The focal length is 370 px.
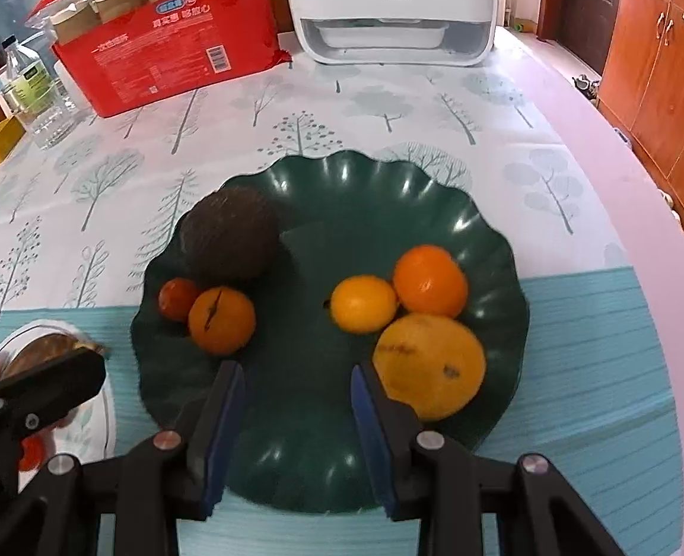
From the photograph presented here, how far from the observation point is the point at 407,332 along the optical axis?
0.163 m

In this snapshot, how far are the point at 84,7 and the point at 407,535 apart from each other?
0.588m

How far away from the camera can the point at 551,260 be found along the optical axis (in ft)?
0.779

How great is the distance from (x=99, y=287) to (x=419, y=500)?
287 millimetres

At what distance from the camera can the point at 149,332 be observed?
20.2 cm

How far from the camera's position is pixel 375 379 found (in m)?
0.106

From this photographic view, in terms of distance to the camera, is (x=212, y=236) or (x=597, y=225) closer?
(x=212, y=236)

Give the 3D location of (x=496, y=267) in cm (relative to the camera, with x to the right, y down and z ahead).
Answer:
(9.6, -0.6, 21.1)

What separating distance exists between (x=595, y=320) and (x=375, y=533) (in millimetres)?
197

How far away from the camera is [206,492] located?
0.209ft

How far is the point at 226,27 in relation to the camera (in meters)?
0.343

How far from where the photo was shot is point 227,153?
0.324 m

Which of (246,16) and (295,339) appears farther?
(246,16)

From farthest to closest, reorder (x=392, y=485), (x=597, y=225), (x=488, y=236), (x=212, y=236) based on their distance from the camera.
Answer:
1. (x=597, y=225)
2. (x=488, y=236)
3. (x=212, y=236)
4. (x=392, y=485)

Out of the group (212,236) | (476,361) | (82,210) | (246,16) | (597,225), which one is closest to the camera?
(476,361)

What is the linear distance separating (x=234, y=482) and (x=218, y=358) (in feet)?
0.256

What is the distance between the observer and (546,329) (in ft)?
0.691

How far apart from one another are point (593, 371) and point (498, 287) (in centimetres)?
9.3

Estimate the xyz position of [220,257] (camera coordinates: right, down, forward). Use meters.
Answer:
(-0.069, -0.012, 0.198)

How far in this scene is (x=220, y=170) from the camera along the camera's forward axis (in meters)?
0.312

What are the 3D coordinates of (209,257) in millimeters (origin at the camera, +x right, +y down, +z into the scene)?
(-76, -12, 198)

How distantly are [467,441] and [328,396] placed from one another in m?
0.080

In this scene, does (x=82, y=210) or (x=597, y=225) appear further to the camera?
(x=82, y=210)
